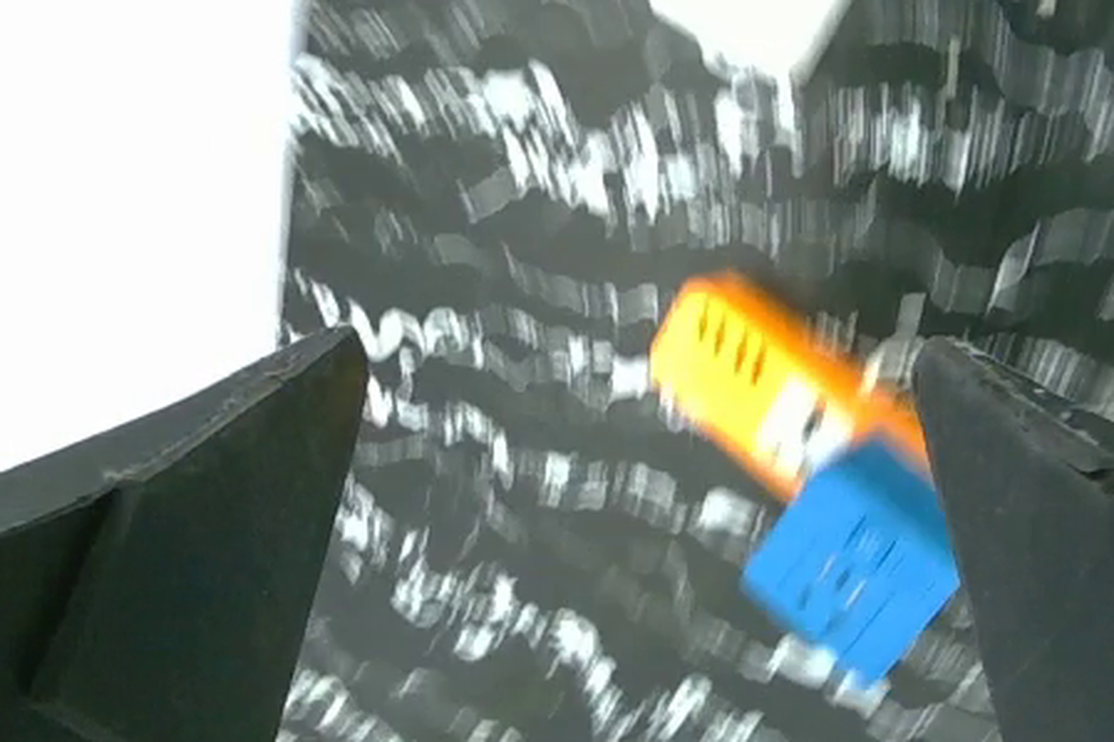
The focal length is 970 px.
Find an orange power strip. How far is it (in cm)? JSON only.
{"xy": [738, 363], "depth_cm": 41.5}
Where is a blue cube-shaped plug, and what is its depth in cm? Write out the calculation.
Position in the image: (854, 569)
Endpoints: (795, 502), (934, 614)
Size in pixels = √((934 − 795)² + (614 − 502)²) = 179 px
Real size ≈ 5.7 cm
Depth = focal length × real size / size in pixels = 970 × 5.7 / 179 = 30.9 cm
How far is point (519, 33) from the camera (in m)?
0.50
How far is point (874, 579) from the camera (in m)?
0.32
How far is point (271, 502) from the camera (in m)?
0.12
